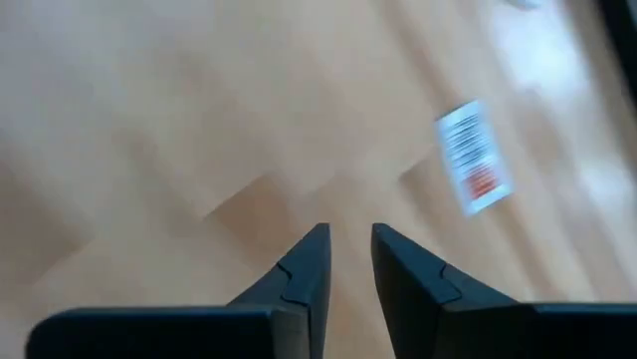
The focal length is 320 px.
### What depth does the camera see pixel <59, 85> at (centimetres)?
12.9

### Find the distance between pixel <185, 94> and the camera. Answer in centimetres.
14.4

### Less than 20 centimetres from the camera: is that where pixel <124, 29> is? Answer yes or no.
yes

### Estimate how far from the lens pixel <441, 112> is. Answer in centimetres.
18.6

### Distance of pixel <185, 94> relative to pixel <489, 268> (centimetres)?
20.4

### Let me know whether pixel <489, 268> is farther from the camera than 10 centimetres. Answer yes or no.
yes

